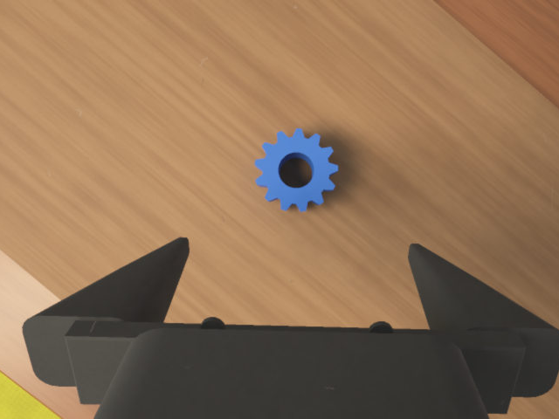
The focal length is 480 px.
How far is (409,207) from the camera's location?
214 mm

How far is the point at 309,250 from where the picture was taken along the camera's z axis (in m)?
0.22

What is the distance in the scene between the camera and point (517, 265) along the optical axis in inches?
8.38

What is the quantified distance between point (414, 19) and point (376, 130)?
5.3 cm

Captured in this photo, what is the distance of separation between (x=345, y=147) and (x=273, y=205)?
0.136 ft

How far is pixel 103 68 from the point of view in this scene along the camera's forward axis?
0.22 m

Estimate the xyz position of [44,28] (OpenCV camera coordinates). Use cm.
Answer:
(-10.4, -8.1, 21.9)

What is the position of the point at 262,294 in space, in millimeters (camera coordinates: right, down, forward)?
(-8, 38, 216)

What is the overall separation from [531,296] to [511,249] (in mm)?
23

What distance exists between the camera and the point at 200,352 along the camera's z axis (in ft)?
0.28

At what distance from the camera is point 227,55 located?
0.22 m

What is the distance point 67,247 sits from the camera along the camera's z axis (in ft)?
0.72

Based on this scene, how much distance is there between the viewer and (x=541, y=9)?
0.21 metres

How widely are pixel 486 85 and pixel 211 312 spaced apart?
162 mm

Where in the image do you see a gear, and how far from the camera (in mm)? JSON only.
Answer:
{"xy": [301, 152], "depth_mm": 195}
